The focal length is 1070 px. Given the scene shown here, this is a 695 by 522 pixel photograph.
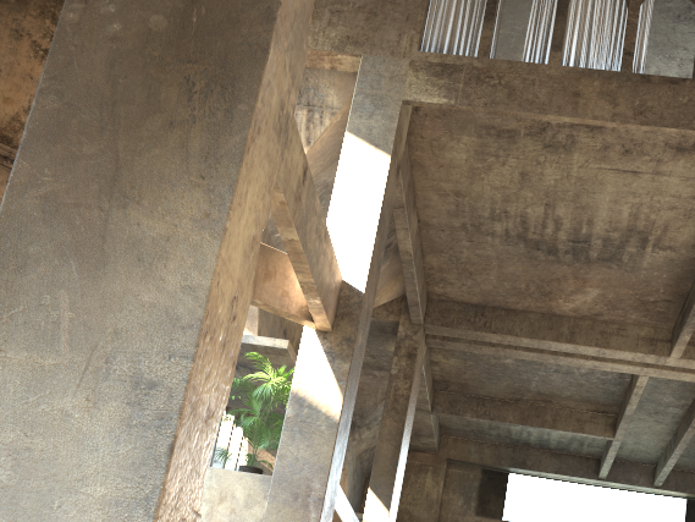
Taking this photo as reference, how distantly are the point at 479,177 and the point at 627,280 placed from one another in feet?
12.3

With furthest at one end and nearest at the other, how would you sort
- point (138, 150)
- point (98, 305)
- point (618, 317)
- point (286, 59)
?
point (618, 317), point (286, 59), point (138, 150), point (98, 305)

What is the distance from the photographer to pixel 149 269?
16.2 ft

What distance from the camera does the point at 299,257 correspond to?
10.5 meters

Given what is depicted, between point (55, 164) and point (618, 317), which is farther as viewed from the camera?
point (618, 317)

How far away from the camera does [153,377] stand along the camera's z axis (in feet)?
15.5

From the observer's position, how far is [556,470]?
1085 inches

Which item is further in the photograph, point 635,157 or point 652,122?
point 635,157

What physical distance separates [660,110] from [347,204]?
12.7 feet

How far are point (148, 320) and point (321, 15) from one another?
9.79m

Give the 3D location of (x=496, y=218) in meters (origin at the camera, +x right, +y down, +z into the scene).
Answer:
(2.32, -0.65, 16.81)

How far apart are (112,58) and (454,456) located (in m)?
23.7

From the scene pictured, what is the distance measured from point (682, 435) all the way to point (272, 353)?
12248 millimetres

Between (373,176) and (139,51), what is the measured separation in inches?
299

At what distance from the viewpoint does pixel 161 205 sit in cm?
509

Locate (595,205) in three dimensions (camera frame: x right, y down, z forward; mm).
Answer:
(3651, -803, 15878)

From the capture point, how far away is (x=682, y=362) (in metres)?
19.2

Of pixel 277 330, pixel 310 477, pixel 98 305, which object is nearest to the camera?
pixel 98 305

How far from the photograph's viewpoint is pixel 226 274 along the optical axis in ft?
16.6

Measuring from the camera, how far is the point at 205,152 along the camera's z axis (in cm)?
518

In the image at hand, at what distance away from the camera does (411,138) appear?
15.2 m

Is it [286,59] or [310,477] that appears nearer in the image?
[286,59]

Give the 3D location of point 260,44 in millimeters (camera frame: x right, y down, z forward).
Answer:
(-413, -1030, 5410)
